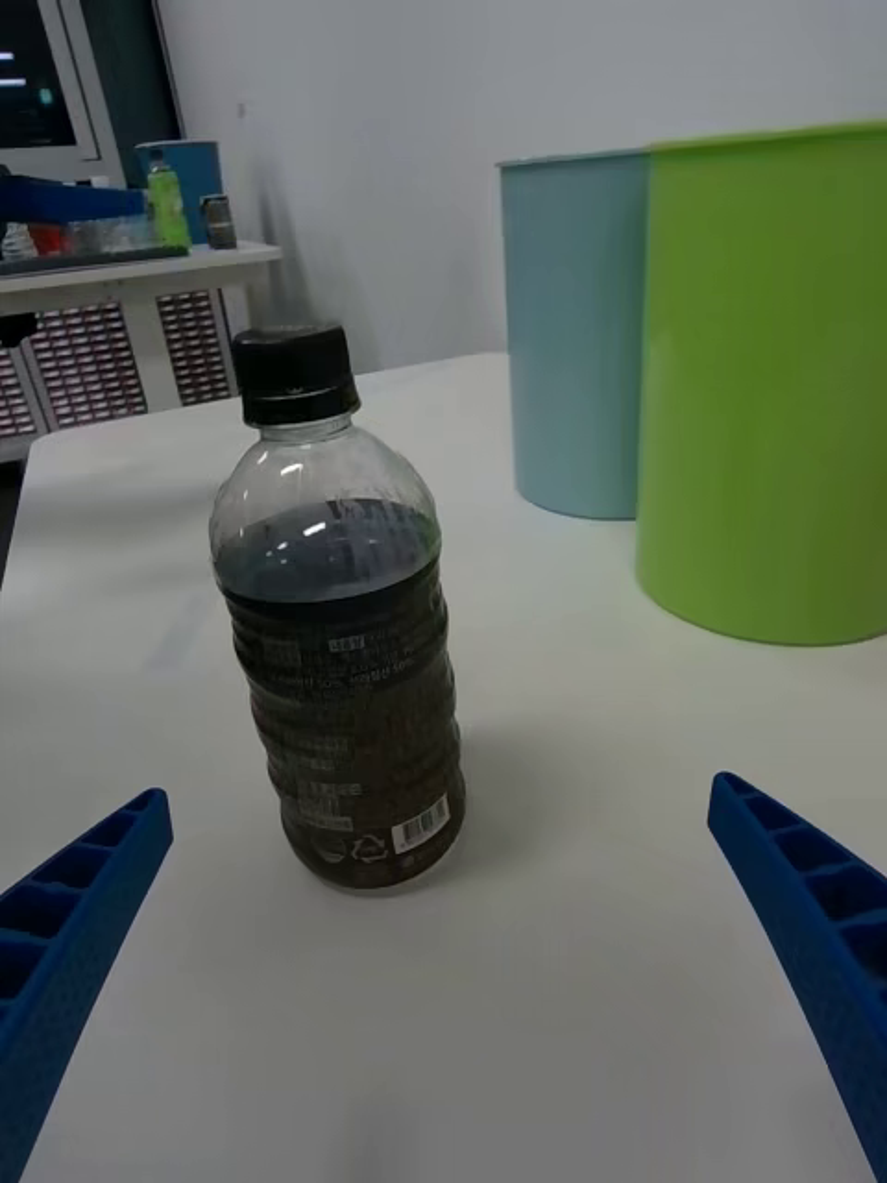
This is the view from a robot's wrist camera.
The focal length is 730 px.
object width the PET bottle at (348, 682)	64 mm
distance camera to the PET bottle at (348, 682)	207 mm
camera-nearest of the light blue bin at (573, 328) and the lime green bin at (762, 381)	The lime green bin
straight-line distance the PET bottle at (348, 682) to the light blue bin at (573, 328)	327 mm
